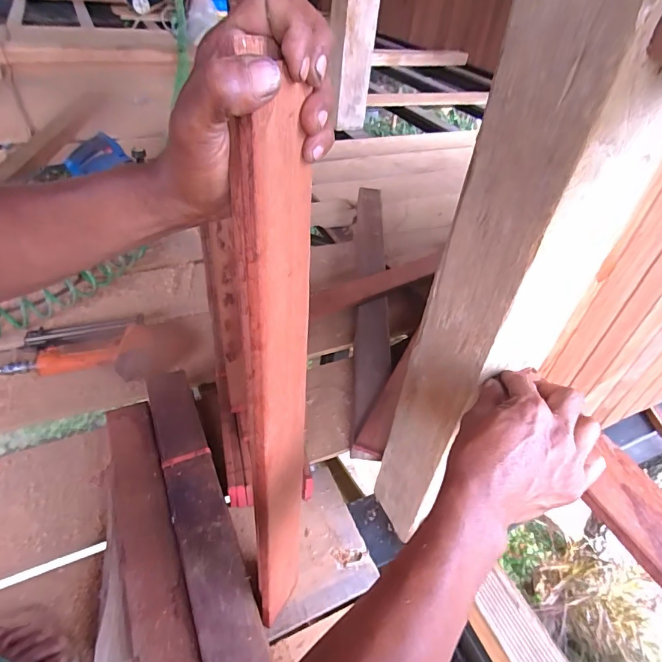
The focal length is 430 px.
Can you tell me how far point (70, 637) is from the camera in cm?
50.6

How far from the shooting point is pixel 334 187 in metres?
1.513

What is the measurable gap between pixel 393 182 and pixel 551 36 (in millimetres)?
1369

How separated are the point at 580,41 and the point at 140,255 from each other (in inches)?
40.52

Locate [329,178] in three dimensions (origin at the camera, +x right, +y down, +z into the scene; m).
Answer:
(-0.005, -0.543, 1.546)

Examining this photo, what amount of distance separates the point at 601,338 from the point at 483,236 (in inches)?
10.60

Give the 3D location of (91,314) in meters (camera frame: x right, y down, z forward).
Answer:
(-0.498, -0.034, 0.899)

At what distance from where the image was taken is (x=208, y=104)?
19.7 cm

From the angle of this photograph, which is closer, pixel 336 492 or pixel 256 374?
pixel 256 374

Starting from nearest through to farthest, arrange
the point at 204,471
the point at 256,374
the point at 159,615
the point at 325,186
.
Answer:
the point at 256,374 < the point at 159,615 < the point at 204,471 < the point at 325,186

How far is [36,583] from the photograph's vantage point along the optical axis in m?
0.546

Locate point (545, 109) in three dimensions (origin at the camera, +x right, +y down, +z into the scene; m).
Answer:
(0.138, -0.143, 0.279)

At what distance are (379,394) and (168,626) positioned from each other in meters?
0.453

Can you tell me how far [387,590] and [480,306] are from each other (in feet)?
0.769

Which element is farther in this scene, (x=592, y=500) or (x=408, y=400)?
(x=408, y=400)

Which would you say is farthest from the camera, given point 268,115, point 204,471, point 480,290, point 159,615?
point 204,471

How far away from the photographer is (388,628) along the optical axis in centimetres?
25.1

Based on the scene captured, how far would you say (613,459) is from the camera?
14.21 inches

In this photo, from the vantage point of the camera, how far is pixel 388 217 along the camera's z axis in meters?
1.349

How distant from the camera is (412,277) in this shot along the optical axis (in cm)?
101.4

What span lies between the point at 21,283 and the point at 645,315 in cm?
63.7

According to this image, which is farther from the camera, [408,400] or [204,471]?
[204,471]

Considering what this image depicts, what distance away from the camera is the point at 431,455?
0.516 metres
